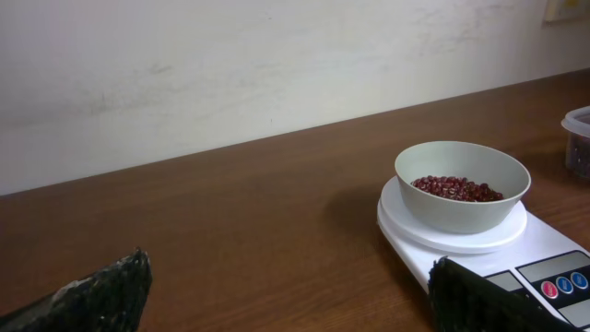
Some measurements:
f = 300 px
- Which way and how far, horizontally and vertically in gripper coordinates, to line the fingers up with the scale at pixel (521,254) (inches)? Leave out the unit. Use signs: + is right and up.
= 8.3, -4.8
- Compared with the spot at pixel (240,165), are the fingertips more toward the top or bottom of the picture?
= bottom
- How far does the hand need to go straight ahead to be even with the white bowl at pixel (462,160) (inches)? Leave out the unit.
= 9.6
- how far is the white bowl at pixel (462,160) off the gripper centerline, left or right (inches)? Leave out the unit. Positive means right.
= 7.6
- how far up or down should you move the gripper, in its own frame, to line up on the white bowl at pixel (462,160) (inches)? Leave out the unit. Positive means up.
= -2.8
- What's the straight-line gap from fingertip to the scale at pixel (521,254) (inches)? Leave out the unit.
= 11.1
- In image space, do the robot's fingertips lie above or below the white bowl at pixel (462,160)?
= below
